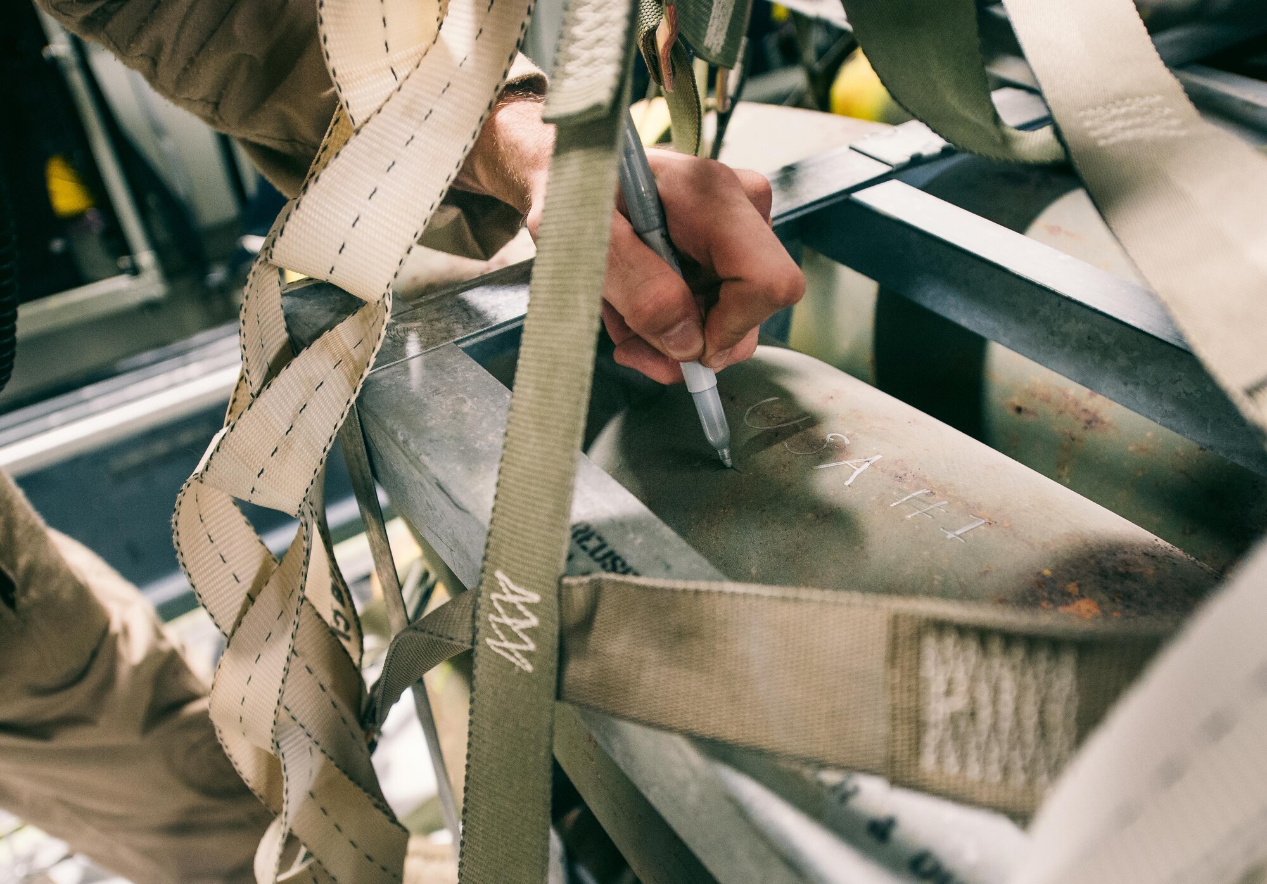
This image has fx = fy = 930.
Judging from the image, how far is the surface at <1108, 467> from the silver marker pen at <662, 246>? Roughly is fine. around 24 cm
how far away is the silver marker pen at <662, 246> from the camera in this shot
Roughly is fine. around 33 cm
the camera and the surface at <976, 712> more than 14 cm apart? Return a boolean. true
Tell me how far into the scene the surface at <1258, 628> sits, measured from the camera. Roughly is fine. around 14 cm
